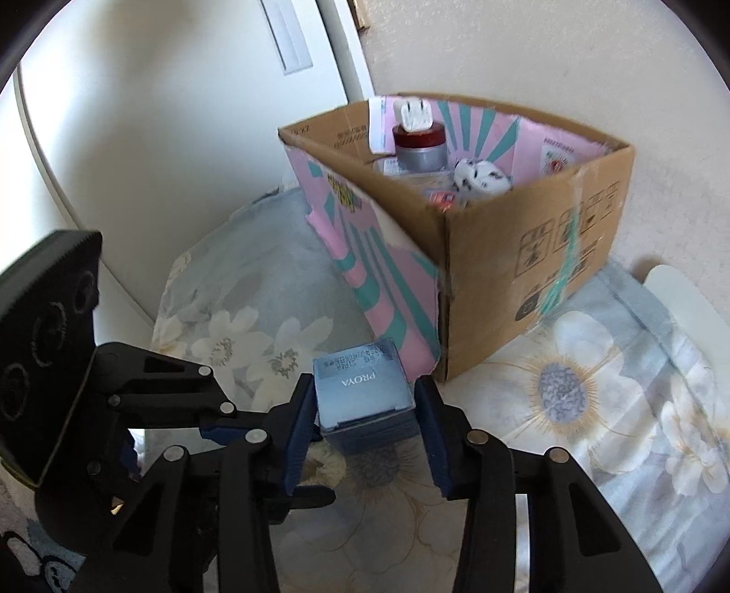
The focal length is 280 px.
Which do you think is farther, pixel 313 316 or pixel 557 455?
pixel 313 316

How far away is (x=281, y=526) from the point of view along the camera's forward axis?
0.360ft

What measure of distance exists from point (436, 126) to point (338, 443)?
0.274m

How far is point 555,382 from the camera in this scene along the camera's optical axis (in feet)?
0.401

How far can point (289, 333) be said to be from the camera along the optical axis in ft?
0.682

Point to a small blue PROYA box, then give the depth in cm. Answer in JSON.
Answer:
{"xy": [362, 391], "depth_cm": 10.7}

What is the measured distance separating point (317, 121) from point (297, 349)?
0.272 meters

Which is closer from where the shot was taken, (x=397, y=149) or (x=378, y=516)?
(x=378, y=516)

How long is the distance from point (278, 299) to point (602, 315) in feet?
0.808

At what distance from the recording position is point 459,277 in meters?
0.087

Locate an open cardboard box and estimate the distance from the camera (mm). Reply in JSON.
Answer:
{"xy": [525, 254], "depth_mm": 96}

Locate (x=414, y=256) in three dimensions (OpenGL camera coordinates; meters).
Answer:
(0.017, 0.014, -0.096)

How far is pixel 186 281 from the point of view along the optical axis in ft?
0.990

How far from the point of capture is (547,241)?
0.098m

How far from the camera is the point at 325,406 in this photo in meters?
0.104

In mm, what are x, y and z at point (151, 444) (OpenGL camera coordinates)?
(-172, -117, -156)

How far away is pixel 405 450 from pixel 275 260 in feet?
0.703

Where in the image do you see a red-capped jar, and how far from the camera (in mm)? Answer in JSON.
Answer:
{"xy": [420, 144], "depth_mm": 233}

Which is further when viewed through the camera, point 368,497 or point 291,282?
point 291,282

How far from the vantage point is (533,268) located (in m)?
0.104
